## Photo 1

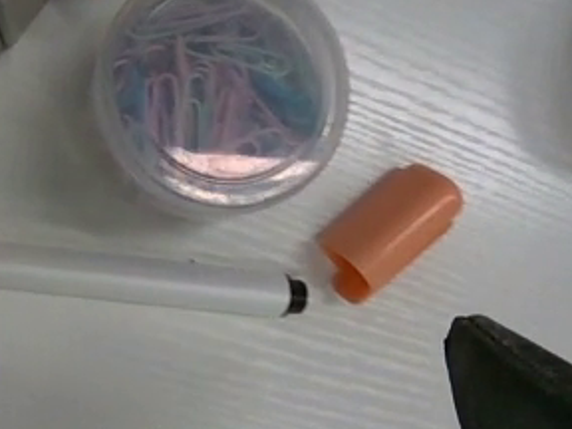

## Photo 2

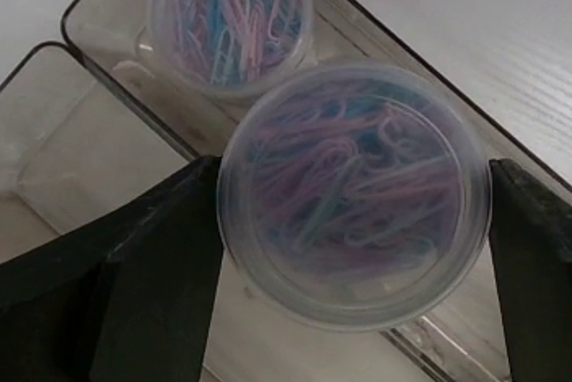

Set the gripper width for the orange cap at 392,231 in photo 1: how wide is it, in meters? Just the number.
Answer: 0.025
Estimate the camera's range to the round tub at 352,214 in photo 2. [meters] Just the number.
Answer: 0.136
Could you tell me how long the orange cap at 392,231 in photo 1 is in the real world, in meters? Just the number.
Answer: 0.044
